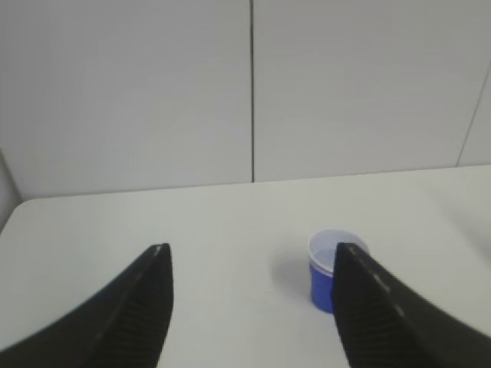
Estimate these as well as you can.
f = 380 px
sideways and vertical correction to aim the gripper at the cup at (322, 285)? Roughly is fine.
8 centimetres right and 20 centimetres down to line up with the cup at (322, 285).
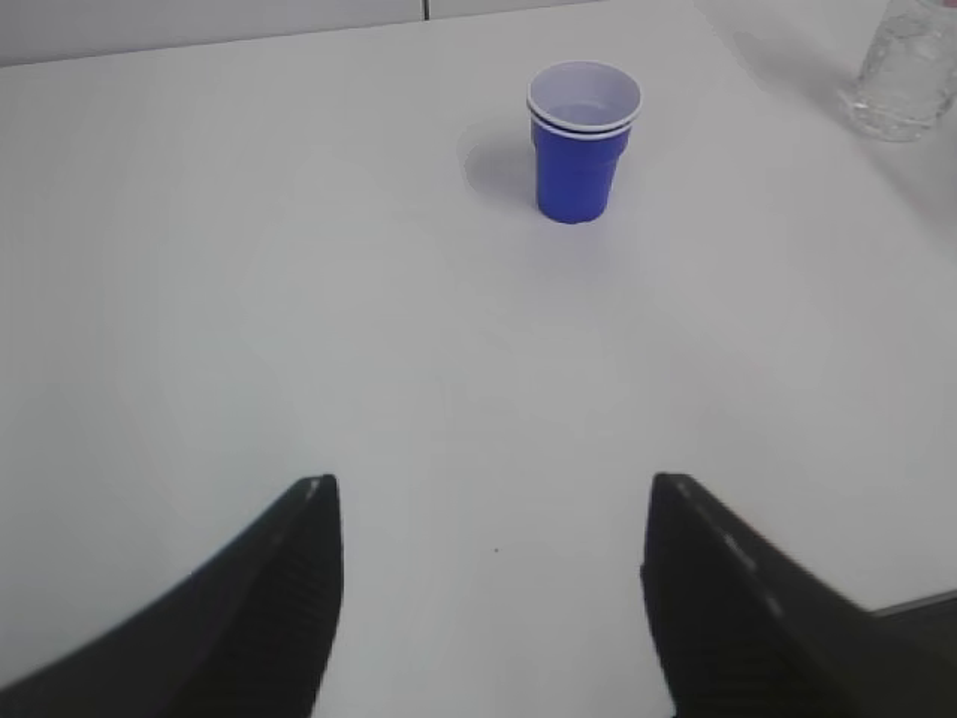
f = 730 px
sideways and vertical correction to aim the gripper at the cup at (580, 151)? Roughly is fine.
6 centimetres right and 2 centimetres up to line up with the cup at (580, 151).
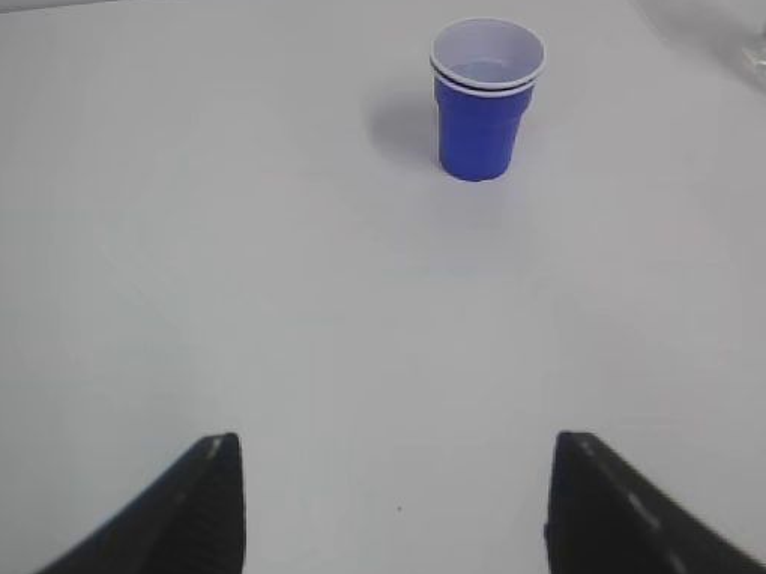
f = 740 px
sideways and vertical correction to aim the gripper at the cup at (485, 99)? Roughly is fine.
6 centimetres right and 2 centimetres up to line up with the cup at (485, 99).
